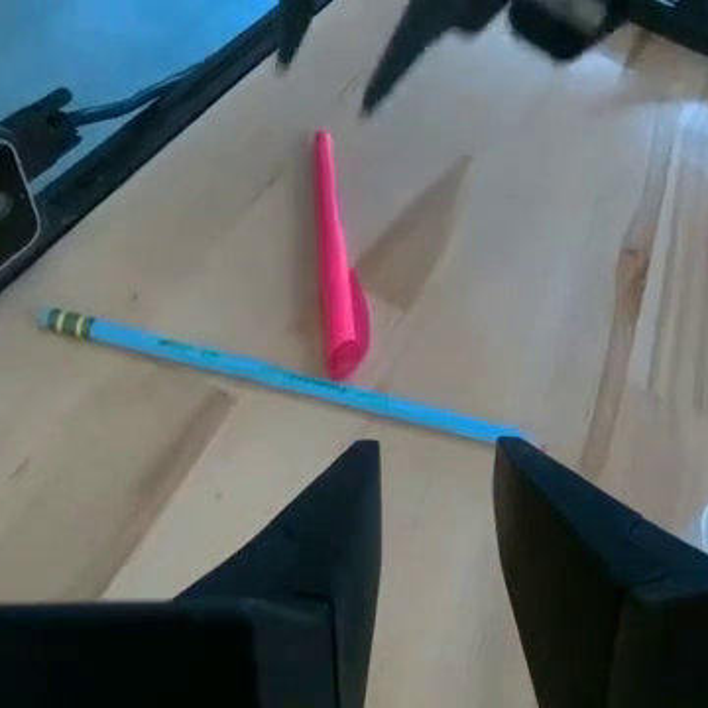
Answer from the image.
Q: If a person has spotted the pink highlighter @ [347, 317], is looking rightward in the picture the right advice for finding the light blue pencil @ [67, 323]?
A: No.
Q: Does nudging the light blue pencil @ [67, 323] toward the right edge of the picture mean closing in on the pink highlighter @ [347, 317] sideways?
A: Yes.
